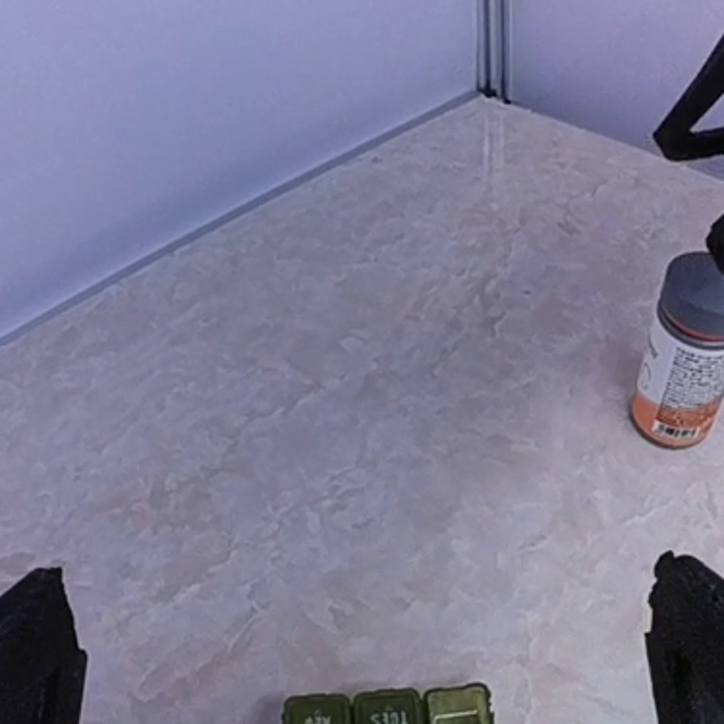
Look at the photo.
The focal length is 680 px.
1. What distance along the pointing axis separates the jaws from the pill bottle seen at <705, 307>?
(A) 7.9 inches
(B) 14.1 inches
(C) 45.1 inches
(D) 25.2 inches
(A) 7.9 inches
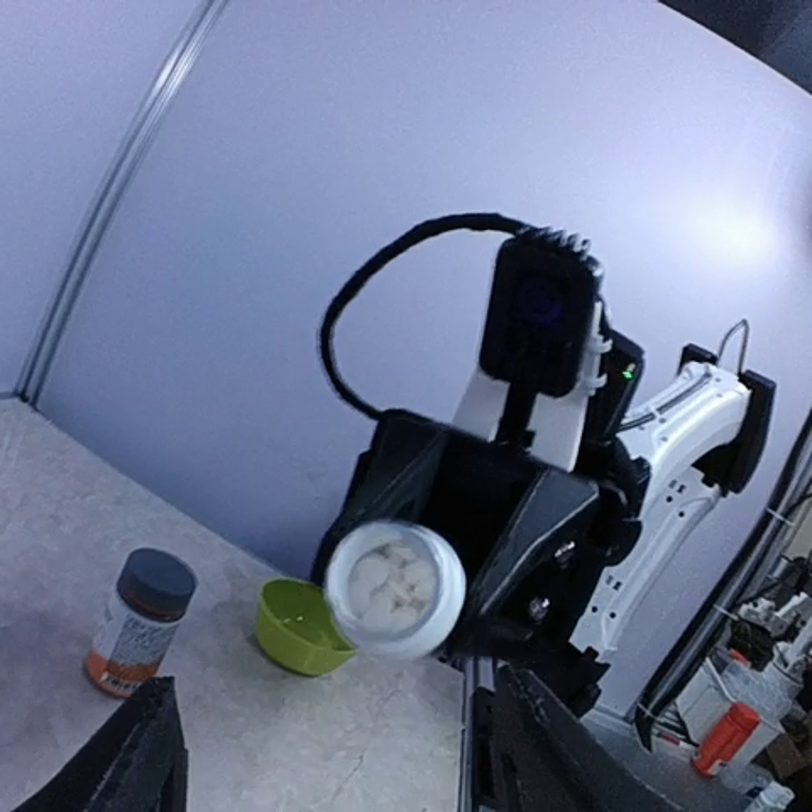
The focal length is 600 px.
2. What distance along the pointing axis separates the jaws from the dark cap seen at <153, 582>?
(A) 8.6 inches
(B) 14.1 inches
(A) 8.6 inches
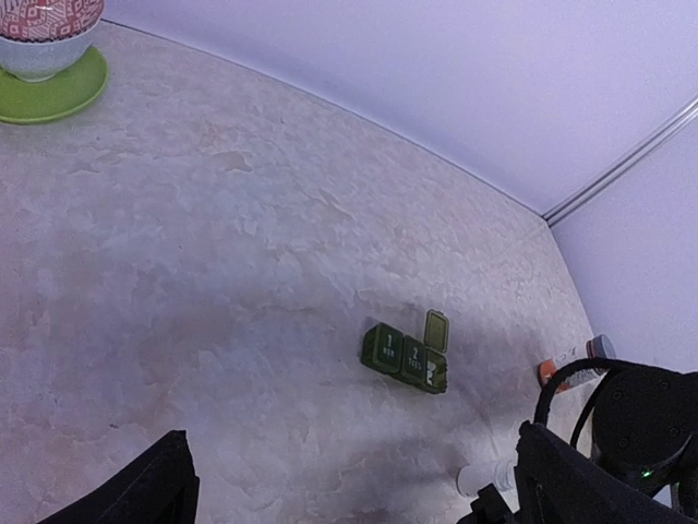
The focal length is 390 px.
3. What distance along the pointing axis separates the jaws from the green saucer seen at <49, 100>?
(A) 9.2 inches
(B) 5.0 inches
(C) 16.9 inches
(A) 9.2 inches
